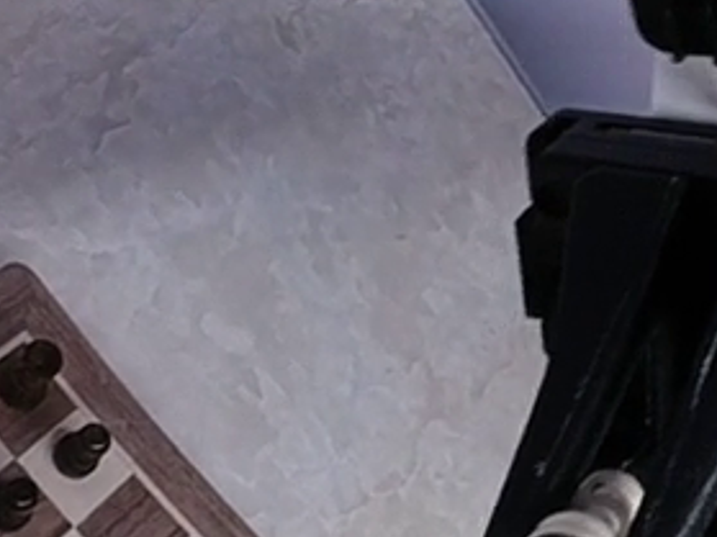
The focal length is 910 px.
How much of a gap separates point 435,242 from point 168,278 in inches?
6.45

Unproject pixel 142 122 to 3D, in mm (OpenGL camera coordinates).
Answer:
(-101, 67, -411)

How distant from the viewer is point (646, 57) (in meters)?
0.626

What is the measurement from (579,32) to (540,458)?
575 mm

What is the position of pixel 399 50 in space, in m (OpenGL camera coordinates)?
(0.024, 0.134, -0.546)

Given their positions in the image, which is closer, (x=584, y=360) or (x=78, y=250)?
(x=584, y=360)

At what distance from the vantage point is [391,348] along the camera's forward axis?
17.29 inches

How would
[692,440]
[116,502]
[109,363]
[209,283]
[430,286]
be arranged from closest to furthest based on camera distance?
[692,440] → [116,502] → [109,363] → [209,283] → [430,286]

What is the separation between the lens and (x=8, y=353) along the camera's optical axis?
0.997 ft

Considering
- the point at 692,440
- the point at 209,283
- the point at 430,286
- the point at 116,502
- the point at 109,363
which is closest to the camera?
the point at 692,440

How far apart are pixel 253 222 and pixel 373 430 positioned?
0.365 ft

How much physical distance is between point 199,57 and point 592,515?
1.227 ft

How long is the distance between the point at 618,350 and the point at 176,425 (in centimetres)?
25.2

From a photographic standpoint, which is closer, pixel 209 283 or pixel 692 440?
pixel 692 440

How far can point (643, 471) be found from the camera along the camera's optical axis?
5.29 inches

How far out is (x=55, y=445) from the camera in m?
0.298

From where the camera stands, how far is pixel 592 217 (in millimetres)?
156

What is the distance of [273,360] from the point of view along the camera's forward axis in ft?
1.304

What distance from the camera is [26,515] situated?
0.277 meters

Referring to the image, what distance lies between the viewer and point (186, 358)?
0.373 meters

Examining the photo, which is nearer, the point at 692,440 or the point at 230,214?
the point at 692,440

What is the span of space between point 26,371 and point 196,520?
0.264ft

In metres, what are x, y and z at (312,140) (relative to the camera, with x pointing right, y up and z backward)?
(-0.024, 0.066, -0.469)
